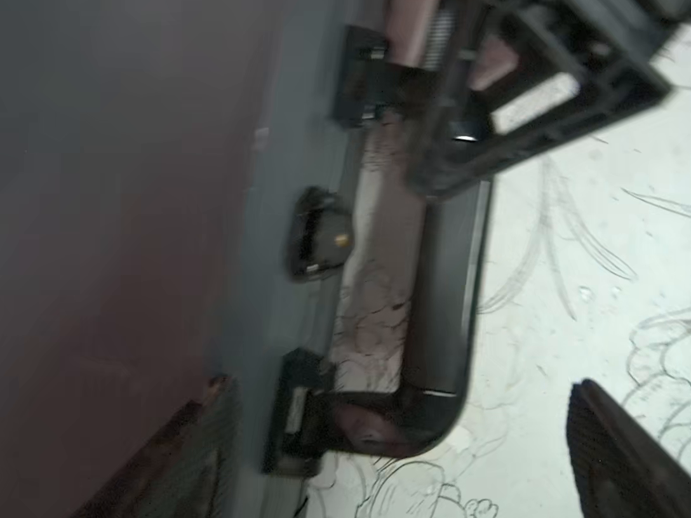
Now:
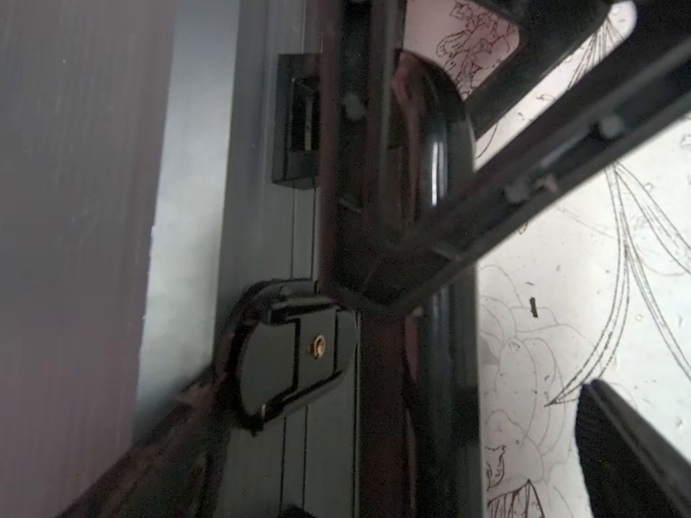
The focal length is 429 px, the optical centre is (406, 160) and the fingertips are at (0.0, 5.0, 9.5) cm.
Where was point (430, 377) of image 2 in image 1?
[436, 267]
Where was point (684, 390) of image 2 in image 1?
[560, 312]
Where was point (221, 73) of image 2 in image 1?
[316, 32]
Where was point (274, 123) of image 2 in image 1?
[335, 74]
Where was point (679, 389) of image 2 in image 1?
[557, 311]
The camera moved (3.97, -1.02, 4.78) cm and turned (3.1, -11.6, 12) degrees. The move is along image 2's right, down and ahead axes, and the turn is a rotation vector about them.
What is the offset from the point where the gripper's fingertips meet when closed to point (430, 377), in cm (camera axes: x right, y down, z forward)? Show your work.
Match in image 1: (436, 267)
Lens distortion: small
Corrected for the turn = (436, 267) rotated by (-3.1, 11.6, -12) degrees = (552, 278)
Shift in x = 552 - 430 = 122 px
Pixels from centre = 552 - 406 = 146 px
Depth = (focal length · move right - pixels from centre · move ahead) / shift = (429 · 3.97 - 146 · 4.78) / 122 = (1703.13 - 697.88) / 122 = 1005.25 / 122 = 8.2 cm
Right of the camera ≈ 0.5 cm
Down from the camera ≈ 3.9 cm
From the fingertips = (right, down, depth) - fingertips = (0.5, 3.9, 8.2) - (0.0, 5.0, 9.5) = (0.5, -1.1, -1.3) cm
Between the fingers? maybe
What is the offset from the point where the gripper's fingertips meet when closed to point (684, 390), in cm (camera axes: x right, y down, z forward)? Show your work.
Match in image 1: (560, 312)
Lens distortion: small
Corrected for the turn = (560, 312) rotated by (-3.1, 11.6, -12) degrees = (708, 307)
Shift in y = 307 - 390 = -83 px
Pixels from centre = 307 - 160 = 147 px
Depth = (focal length · move down - pixels from centre · move ahead) / shift = (429 · (-1.02) - 147 · 4.78) / (-83) = (-437.58 - 702.66) / (-83) = -1140.24 / (-83) = 13.7 cm
Right of the camera ≈ 9.0 cm
Down from the camera ≈ 6.9 cm
From the fingertips = (right, down, depth) - fingertips = (9.0, 6.9, 13.7) - (0.0, 5.0, 9.5) = (9.0, 1.9, 4.2) cm
Between the fingers? no
